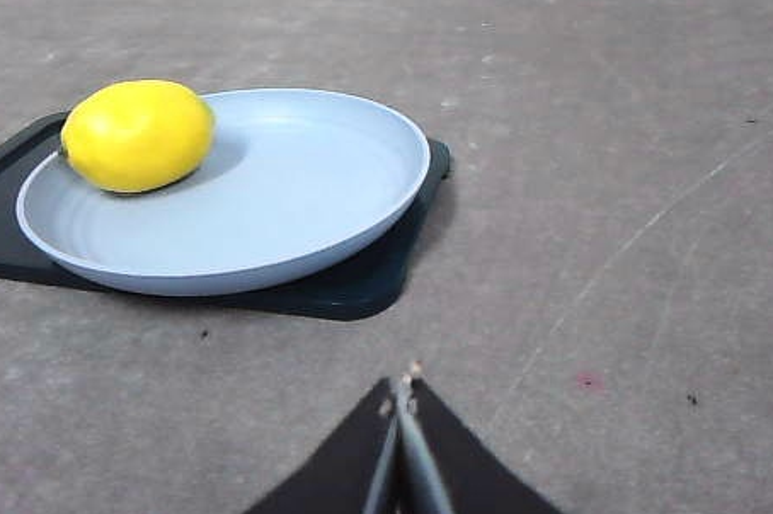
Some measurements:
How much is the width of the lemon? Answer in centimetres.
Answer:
7.2
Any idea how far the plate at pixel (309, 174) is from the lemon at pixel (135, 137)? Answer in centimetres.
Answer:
9.1
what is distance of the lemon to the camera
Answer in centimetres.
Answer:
37.8
